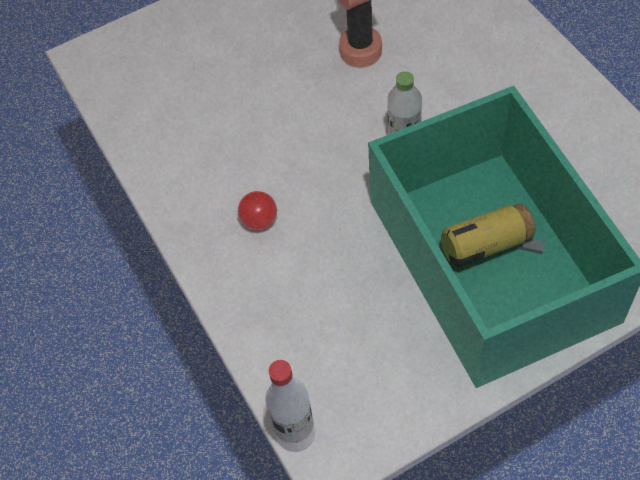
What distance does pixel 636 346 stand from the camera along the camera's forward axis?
2.187 metres

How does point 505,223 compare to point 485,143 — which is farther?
point 485,143

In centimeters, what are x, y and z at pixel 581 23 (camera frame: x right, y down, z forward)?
(72.9, -60.4, 270.6)

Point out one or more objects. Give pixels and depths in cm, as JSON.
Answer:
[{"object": "bottle", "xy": [289, 408], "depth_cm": 131.9}]

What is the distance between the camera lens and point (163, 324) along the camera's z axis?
2298 millimetres

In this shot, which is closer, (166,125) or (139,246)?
(166,125)

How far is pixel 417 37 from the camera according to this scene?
1.865m

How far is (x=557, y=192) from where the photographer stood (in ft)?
5.048

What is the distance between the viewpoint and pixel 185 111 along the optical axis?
5.930ft

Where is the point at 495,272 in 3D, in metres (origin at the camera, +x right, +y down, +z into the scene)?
(0.286, 0.053, 1.581)

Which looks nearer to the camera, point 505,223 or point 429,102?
point 505,223

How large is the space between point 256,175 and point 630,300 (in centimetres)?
66.8

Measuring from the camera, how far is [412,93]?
1.611 metres

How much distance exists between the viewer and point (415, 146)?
1.570 metres

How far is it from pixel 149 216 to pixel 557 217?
2.270 ft

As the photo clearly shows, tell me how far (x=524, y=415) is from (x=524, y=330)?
807 mm

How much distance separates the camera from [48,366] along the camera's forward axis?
2261 millimetres

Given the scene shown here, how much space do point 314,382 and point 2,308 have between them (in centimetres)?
114.0
